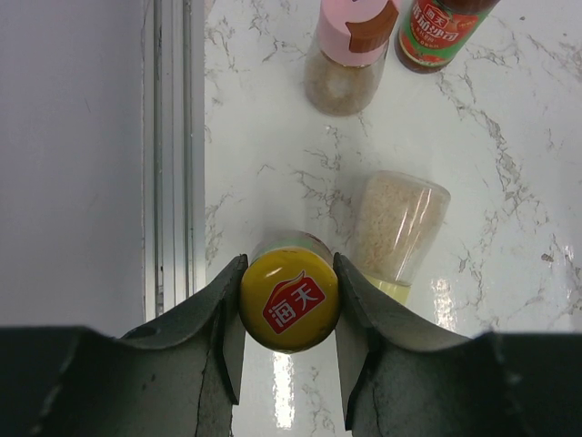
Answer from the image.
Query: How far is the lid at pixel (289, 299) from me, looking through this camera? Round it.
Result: Depth: 0.11 metres.
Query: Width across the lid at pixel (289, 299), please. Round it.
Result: Roughly 0.03 metres.
